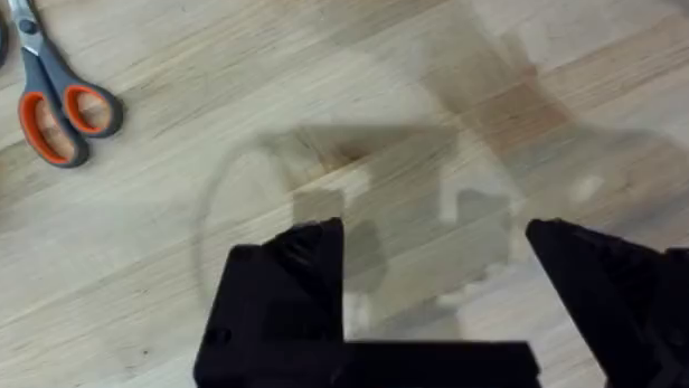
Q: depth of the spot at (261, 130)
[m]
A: The depth is 0.352m.
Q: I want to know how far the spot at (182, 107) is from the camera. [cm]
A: 35.1cm, roughly.
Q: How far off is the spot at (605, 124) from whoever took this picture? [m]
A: I'd estimate 0.354m.
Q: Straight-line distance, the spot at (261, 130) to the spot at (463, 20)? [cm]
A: Around 19.7cm.
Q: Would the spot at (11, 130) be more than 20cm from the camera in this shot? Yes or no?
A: Yes
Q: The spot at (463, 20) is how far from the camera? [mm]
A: That's 350mm.
